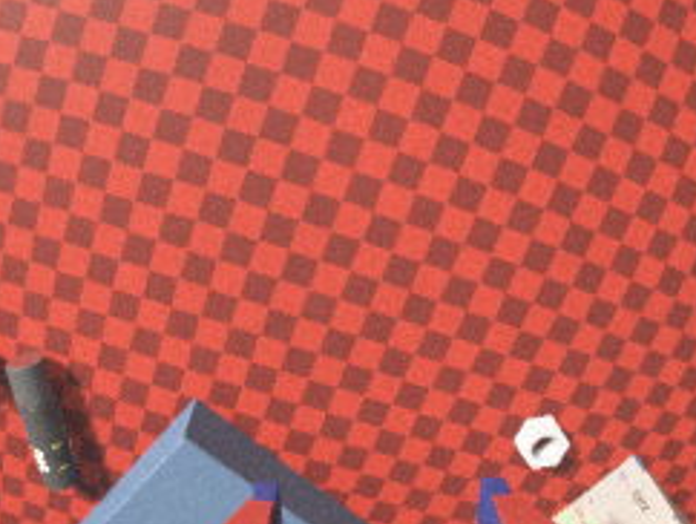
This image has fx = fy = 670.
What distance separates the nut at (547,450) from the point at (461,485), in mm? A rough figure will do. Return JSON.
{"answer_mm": 35}
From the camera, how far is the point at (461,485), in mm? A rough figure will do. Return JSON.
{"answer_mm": 238}
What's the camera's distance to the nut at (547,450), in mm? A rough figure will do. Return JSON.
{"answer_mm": 231}
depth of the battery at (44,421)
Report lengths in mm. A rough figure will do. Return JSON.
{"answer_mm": 208}
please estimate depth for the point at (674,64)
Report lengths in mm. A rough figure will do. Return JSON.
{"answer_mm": 193}
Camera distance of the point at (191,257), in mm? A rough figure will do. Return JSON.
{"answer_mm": 207}
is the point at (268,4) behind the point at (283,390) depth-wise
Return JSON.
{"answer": false}
